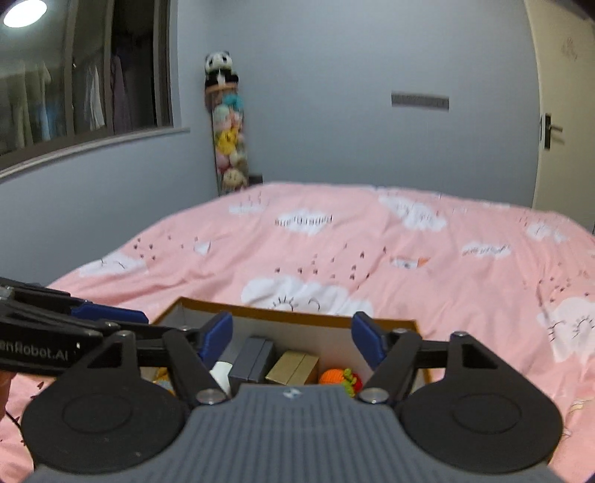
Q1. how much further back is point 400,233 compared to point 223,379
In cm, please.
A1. Around 44 centimetres

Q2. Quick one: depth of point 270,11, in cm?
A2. Around 167 centimetres

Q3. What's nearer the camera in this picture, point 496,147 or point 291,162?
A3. Point 496,147

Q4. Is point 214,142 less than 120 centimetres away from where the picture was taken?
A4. No

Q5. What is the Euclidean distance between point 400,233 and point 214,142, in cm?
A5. Around 196 centimetres

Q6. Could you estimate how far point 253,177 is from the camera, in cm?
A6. Around 238 centimetres

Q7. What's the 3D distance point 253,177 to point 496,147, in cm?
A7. Around 201 centimetres

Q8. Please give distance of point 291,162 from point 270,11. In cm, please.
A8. Around 139 centimetres

